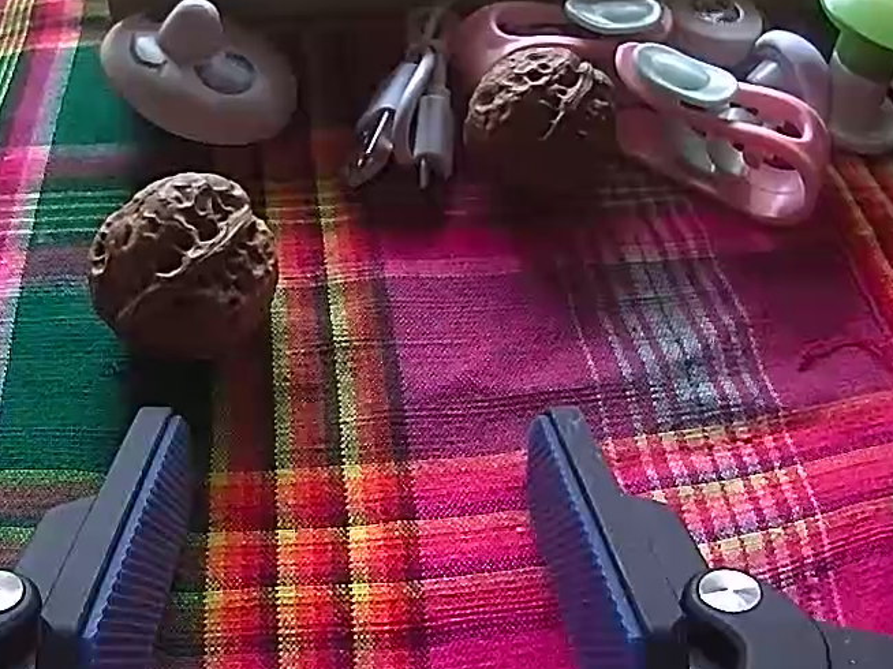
Prompt: teleop here, will the wrinkled brown walnut @ 540,111 fit between the pads at 7 centimeters open? Return a boolean.
Response: true

Prompt: Give me the depth of the wrinkled brown walnut @ 540,111.
Response: 15.1 centimeters

